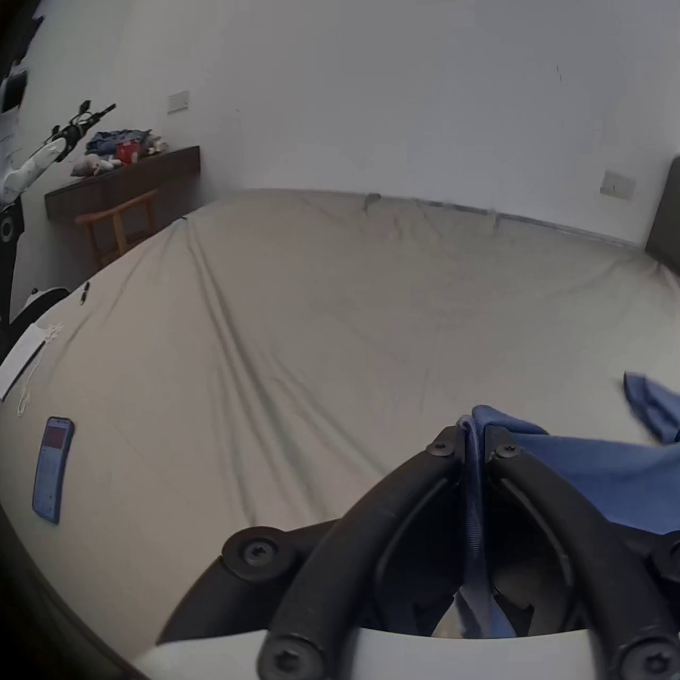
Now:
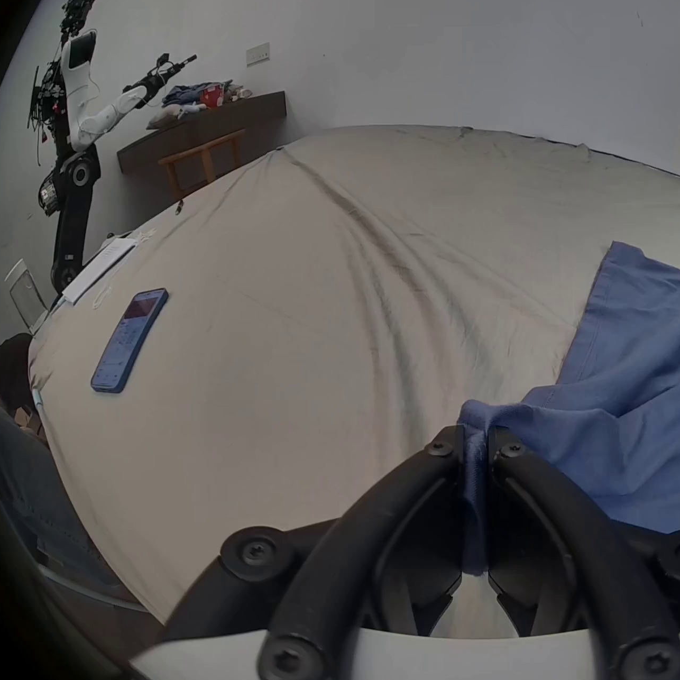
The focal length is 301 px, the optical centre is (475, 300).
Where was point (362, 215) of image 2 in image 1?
[230, 342]
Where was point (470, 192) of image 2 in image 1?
[344, 303]
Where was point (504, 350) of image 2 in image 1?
hidden
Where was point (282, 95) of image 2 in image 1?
[196, 150]
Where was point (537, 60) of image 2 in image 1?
[447, 121]
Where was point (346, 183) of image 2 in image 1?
[227, 287]
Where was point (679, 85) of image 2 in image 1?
[596, 142]
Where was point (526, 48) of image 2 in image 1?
[437, 109]
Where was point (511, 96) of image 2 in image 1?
[419, 160]
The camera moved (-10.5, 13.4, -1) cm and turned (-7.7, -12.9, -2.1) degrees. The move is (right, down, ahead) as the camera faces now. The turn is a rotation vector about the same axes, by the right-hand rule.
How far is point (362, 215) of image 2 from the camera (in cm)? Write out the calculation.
In image 1: (230, 342)
Lens distortion: too large to triangulate
Estimated depth ≈ 44.8 cm
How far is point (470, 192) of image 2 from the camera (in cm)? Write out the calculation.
In image 1: (344, 303)
Lens distortion: too large to triangulate
Estimated depth ≈ 55.4 cm
